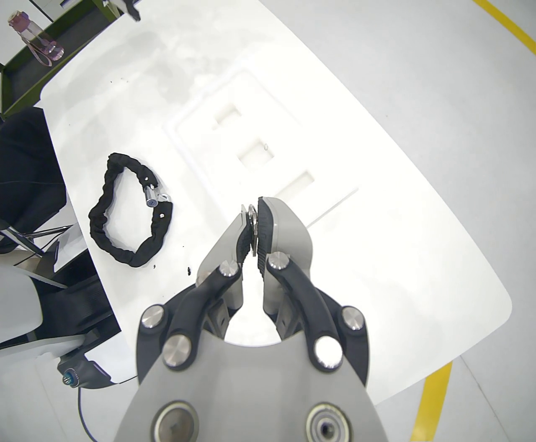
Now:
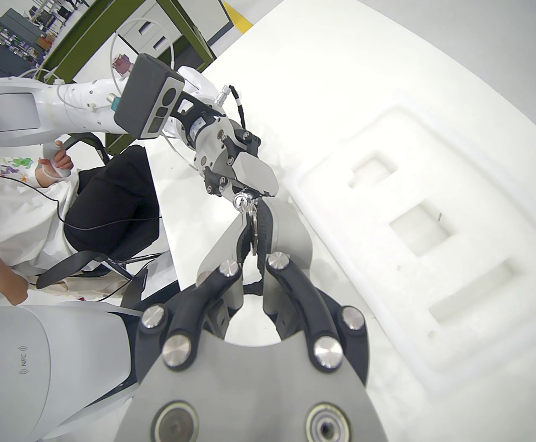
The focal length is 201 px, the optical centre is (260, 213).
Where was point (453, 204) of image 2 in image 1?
[275, 137]
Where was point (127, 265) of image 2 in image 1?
[36, 239]
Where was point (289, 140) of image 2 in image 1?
[174, 97]
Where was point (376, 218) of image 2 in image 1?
[227, 150]
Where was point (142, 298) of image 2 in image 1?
[55, 269]
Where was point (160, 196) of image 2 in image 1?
[59, 154]
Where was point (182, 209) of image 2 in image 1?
[81, 163]
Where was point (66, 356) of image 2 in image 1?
out of view
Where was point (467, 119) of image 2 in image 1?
[296, 82]
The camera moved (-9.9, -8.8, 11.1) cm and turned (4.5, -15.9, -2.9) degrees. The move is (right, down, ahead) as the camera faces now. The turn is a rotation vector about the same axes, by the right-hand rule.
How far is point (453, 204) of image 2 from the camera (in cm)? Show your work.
In image 1: (275, 137)
Lens distortion: too large to triangulate
Depth ≈ 21.3 cm
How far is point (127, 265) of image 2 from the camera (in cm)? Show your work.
In image 1: (36, 239)
Lens distortion: too large to triangulate
Depth ≈ 84.9 cm
